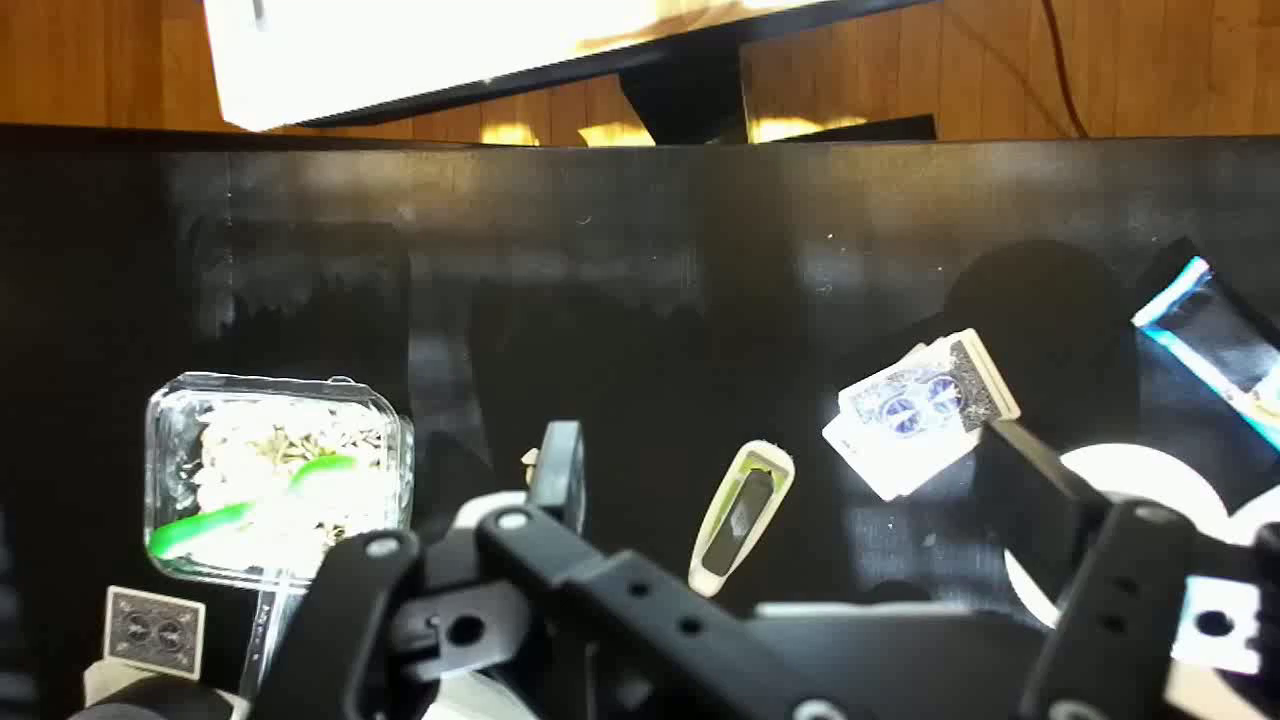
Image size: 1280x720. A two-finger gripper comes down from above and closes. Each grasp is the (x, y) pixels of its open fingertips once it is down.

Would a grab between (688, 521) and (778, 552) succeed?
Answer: Yes

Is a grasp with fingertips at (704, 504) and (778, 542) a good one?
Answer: Yes

